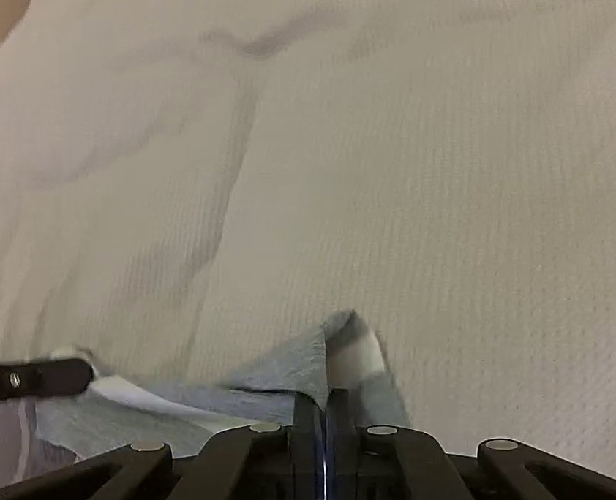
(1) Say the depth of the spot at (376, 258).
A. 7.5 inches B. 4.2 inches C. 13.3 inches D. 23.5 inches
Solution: A
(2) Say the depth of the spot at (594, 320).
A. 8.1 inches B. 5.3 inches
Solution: B
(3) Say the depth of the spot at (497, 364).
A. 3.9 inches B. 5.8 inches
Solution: B
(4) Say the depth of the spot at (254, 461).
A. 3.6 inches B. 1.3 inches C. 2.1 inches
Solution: A
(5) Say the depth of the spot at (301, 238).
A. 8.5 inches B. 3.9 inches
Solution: A
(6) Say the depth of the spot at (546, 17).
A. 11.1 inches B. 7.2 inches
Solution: B
